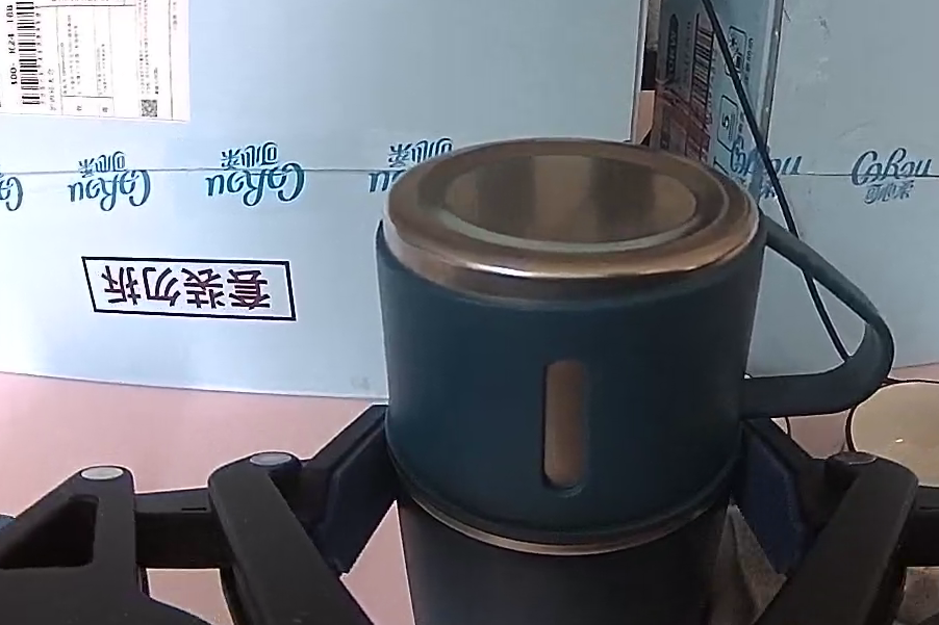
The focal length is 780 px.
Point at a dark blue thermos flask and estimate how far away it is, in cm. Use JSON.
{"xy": [567, 291], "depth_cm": 9.5}
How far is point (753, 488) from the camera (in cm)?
11.7
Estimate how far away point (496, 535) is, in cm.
10.6
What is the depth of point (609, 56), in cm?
34.3
